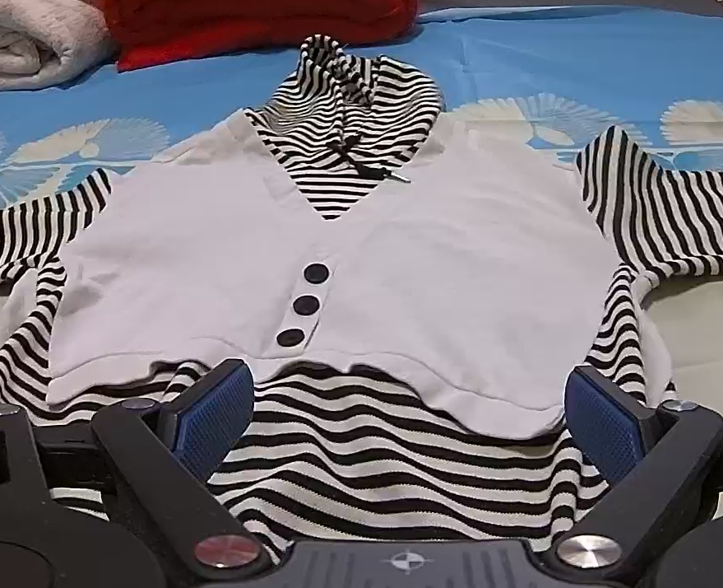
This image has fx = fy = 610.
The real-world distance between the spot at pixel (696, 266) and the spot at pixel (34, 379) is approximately 20.2 in.
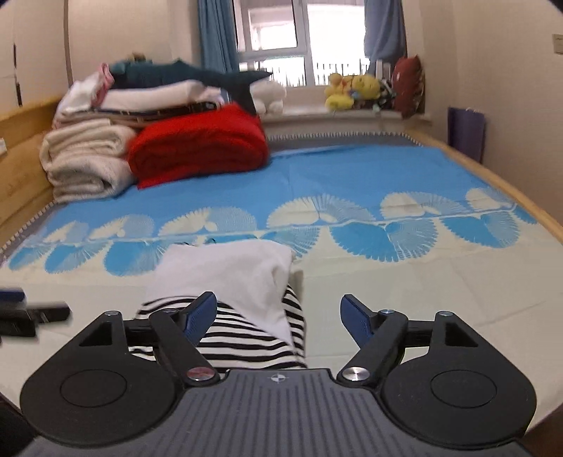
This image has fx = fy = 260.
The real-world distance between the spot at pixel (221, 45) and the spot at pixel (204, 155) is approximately 52.5 in.
